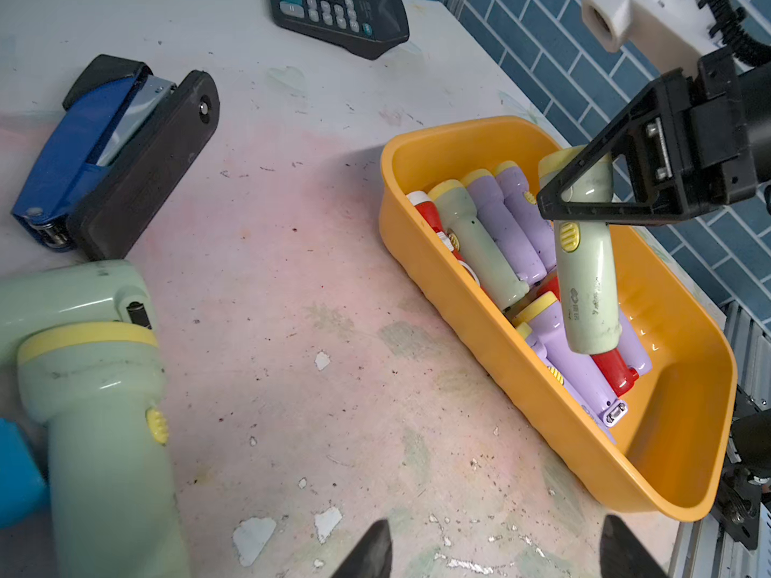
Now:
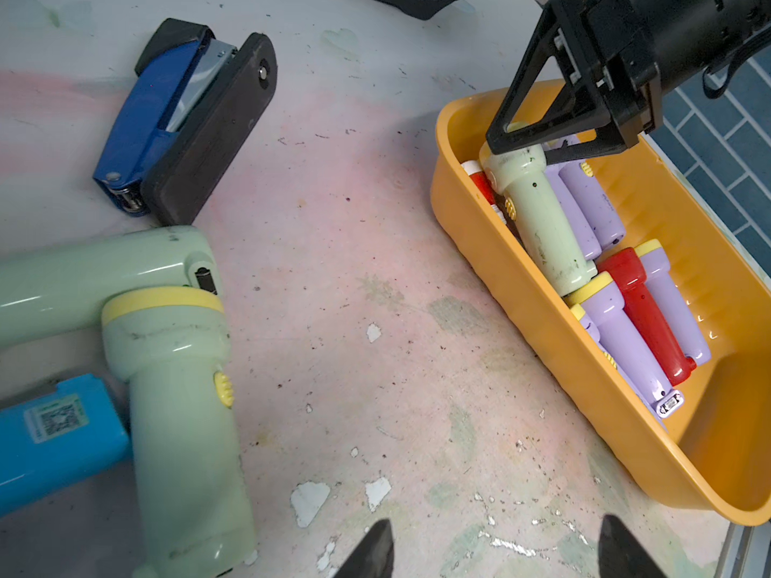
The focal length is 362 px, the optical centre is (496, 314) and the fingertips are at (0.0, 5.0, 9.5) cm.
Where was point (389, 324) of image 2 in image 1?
[339, 351]
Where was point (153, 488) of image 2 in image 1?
[74, 536]
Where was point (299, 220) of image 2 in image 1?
[243, 252]
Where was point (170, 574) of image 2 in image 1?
out of view
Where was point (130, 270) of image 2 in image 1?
[52, 307]
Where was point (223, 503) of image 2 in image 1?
[155, 546]
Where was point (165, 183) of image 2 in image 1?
[95, 217]
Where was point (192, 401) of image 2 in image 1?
[122, 440]
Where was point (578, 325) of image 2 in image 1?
[523, 343]
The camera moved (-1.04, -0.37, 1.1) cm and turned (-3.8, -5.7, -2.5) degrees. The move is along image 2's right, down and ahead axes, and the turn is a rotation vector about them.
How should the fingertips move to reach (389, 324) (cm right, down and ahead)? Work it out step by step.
In image 1: (339, 351)
Lens distortion: small
Without the rotation = (339, 351) rotated by (3.8, 5.7, 2.5) degrees = (380, 320)
Disparity in x = 380 - 389 = -9 px, too small to triangulate
Depth by eye ≈ 25.2 cm
Right of the camera = (x - centre x) × depth / focal length = (389 - 496) × 25.2 / 362 = -7.4 cm
Down from the camera = (y - centre y) × depth / focal length = (324 - 314) × 25.2 / 362 = 0.7 cm
From the fingertips = (right, down, depth) - fingertips = (-7.4, 0.7, 25.2) - (0.0, 5.0, 9.5) = (-7.4, -4.3, 15.7) cm
Is that point where the fingertips would close? no
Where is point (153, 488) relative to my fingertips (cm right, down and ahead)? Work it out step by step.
In image 1: (74, 536)
Lens distortion: small, but non-square pixels can throw off triangulation
Depth by eye ≈ 14.6 cm
Right of the camera ≈ -13.9 cm
Down from the camera ≈ 6.5 cm
From the fingertips = (right, down, depth) - fingertips = (-13.9, 6.5, 14.6) - (0.0, 5.0, 9.5) = (-13.9, 1.5, 5.1) cm
Is that point where the fingertips would close? no
